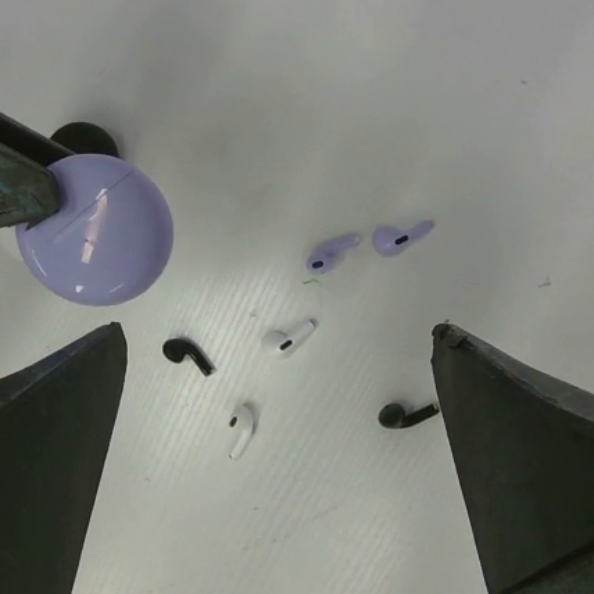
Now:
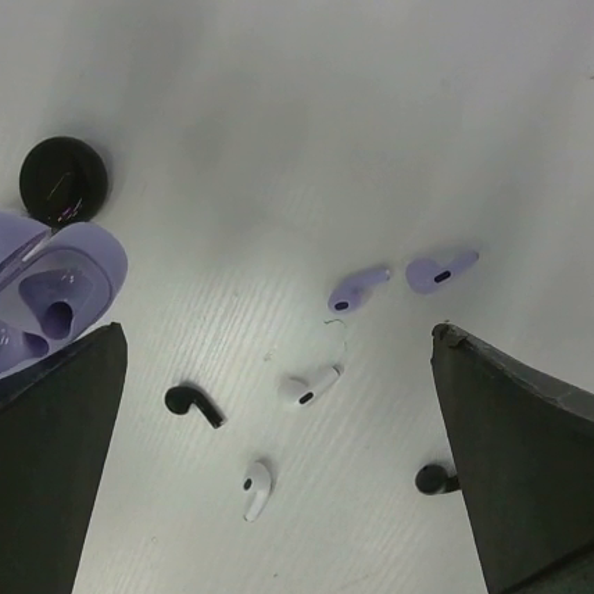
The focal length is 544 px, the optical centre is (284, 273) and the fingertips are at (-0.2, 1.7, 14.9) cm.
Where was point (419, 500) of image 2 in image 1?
[381, 434]
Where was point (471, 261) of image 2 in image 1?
[428, 228]
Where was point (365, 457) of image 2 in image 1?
[336, 399]
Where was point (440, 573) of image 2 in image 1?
[399, 500]
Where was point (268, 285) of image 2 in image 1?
[256, 251]
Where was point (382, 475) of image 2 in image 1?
[350, 414]
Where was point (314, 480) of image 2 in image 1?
[291, 421]
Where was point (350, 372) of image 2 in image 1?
[324, 325]
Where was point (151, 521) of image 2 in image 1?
[146, 462]
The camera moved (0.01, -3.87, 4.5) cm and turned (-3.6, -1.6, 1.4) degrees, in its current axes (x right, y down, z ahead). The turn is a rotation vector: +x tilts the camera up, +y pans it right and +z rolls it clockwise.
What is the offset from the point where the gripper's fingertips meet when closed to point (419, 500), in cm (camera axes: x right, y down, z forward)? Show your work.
Same point in image 1: (381, 434)
Lens distortion: small
Corrected for the turn = (381, 434) rotated by (3.6, 1.6, -1.4) degrees = (399, 396)
Parallax in y = 396 - 500 = -104 px
Pixels from centre = 396 - 273 = 123 px
Depth = (focal length * move down - pixels from centre * move ahead) / parallax = (544 * (-3.87) - 123 * 4.5) / (-104) = (-2105.28 - 553.5) / (-104) = -2658.78 / (-104) = 25.6 cm
Right of the camera = (x - centre x) * depth / focal length = (419 - 284) * 25.6 / 544 = 6.4 cm
Down from the camera = (y - centre y) * depth / focal length = (500 - 273) * 25.6 / 544 = 10.7 cm
From the fingertips = (right, down, depth) - fingertips = (6.4, 10.7, 25.6) - (-0.2, 1.7, 14.9) = (6.6, 9.0, 10.7) cm
Between the fingers? no
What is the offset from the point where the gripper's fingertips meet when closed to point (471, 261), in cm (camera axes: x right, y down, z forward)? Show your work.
Same point in image 1: (428, 228)
Lens distortion: small
Corrected for the turn = (428, 228) rotated by (3.6, 1.6, -1.4) degrees = (444, 189)
Parallax in y = 189 - 261 = -72 px
Pixels from centre = 189 - 273 = -84 px
Depth = (focal length * move down - pixels from centre * move ahead) / parallax = (544 * (-3.87) - (-84) * 4.5) / (-72) = (-2105.28 - (-378)) / (-72) = -1727.28 / (-72) = 24.0 cm
Right of the camera = (x - centre x) * depth / focal length = (471 - 284) * 24.0 / 544 = 8.2 cm
Down from the camera = (y - centre y) * depth / focal length = (261 - 273) * 24.0 / 544 = -0.5 cm
From the fingertips = (right, down, depth) - fingertips = (8.2, -0.5, 24.0) - (-0.2, 1.7, 14.9) = (8.4, -2.2, 9.1) cm
Between the fingers? no
